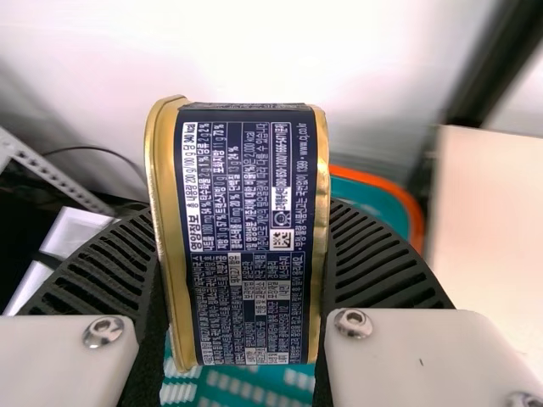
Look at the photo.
Query: Depth estimate for the spot at pixel (482, 289), please.
Result: 0.291 m.
Query: Where along the depth axis is the can at (246, 236), counting from the camera?
Result: 0.094 m.
Query: So how far away from us is the spot at pixel (363, 24) in this picture?
Result: 0.336 m.
Query: Report the depth value at the spot at pixel (142, 225).
Result: 0.108 m.
Query: what depth is the spot at pixel (493, 288) at
Result: 0.290 m.
Query: Of the spot at pixel (47, 50) and the spot at pixel (441, 131), which has the smaller depth?
Result: The spot at pixel (441, 131).
Query: Work out how far the spot at pixel (25, 312) is from the camera's viewpoint.
Result: 0.075 m.
